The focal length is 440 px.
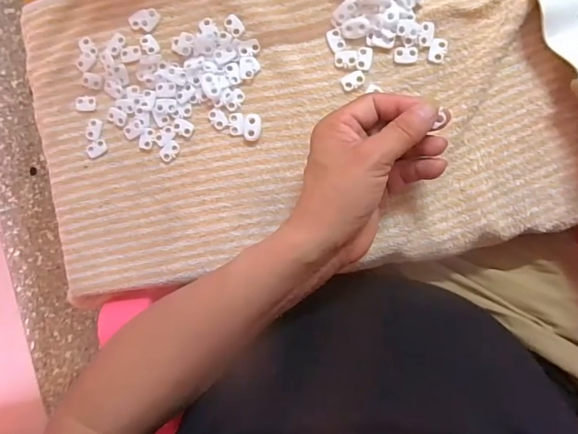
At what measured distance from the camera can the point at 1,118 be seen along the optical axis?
89.4 cm

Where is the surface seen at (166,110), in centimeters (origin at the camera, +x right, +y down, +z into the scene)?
(-10.5, -9.0, 37.2)

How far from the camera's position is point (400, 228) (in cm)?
36.2

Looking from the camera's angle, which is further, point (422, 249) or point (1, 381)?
point (1, 381)

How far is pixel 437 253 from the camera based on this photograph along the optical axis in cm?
37.1

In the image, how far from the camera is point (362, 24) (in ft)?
1.16

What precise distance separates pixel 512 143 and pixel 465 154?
0.04 meters

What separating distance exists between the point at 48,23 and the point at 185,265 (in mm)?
242

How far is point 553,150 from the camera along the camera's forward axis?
1.168 ft

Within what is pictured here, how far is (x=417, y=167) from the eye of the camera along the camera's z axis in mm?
327

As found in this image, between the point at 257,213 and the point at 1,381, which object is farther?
the point at 1,381

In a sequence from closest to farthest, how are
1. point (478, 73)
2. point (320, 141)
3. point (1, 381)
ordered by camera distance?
1. point (320, 141)
2. point (478, 73)
3. point (1, 381)

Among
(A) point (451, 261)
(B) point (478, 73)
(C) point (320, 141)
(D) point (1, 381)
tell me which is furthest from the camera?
(D) point (1, 381)

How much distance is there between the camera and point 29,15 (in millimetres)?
374

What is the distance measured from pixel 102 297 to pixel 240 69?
0.25 meters

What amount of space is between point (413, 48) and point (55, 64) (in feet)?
1.01

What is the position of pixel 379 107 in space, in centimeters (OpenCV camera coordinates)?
(6.5, -7.9, 31.8)

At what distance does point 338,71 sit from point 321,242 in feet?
0.52

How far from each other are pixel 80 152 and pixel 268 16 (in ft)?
0.66

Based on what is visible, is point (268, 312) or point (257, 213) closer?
point (268, 312)

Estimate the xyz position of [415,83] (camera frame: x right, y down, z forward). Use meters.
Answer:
(0.103, -0.109, 0.362)

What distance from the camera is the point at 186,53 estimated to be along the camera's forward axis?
1.211 feet

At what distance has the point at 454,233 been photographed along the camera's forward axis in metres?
0.36
